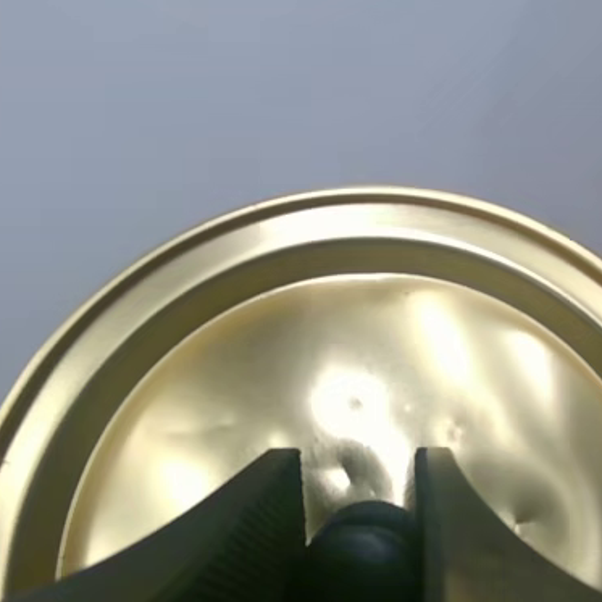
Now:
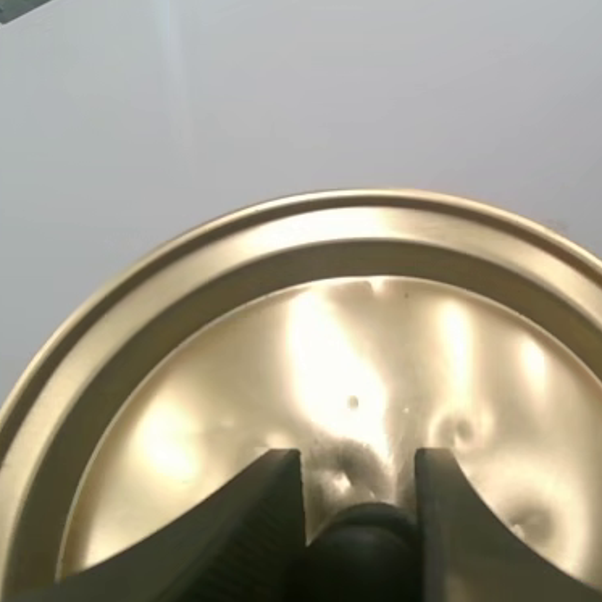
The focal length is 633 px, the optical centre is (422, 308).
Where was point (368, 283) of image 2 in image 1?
moved
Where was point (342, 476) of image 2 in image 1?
moved
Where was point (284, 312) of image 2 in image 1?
moved
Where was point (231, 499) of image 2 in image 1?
on the gripper
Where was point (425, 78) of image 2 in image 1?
out of view
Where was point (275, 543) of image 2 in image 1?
on the gripper
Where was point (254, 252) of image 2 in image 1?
moved
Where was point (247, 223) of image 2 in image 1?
moved
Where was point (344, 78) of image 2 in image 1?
out of view
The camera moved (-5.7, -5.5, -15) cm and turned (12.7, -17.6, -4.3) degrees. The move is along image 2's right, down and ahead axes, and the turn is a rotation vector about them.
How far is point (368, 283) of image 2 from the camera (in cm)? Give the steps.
Match in image 1: it moved, so can't triangulate
Depth by eye ≈ 15.1 cm
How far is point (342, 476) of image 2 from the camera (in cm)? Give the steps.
Match in image 1: it moved, so can't triangulate
Depth by eye ≈ 14.0 cm
